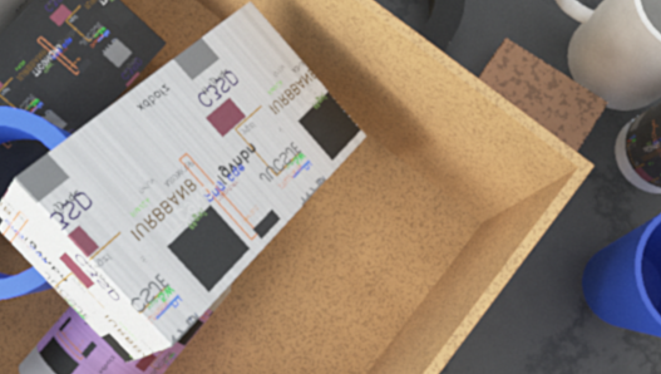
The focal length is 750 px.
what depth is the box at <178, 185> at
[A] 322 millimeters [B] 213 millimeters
A
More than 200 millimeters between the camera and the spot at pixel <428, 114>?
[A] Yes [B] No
A
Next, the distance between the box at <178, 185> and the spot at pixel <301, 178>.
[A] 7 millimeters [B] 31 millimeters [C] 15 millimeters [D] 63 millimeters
D
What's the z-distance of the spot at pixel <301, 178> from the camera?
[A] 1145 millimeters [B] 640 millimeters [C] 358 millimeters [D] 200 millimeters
C
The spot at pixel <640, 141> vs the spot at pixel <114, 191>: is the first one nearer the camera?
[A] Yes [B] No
B
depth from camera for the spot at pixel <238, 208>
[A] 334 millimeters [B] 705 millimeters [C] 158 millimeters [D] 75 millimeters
A
